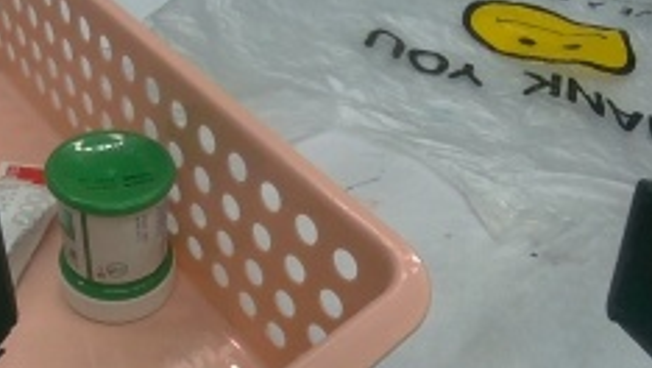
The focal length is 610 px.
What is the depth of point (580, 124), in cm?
34.7
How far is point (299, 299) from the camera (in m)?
0.177
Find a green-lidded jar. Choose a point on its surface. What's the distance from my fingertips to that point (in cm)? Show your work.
Where the fingertips would meet: at (308, 214), depth ≈ 10.8 cm
Green-lidded jar: at (110, 168), depth ≈ 18.7 cm
Ahead = object depth − fingertip depth = 18.7 − 10.8 = 7.9 cm
Right of the fingertips ≈ -5.8 cm
Down from the fingertips ≈ -1.8 cm
Total distance = √(ahead² + right² + down²) = √(7.9² + (-5.8)² + (-1.8)²) = 10.0 cm
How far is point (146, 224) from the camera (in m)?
0.188
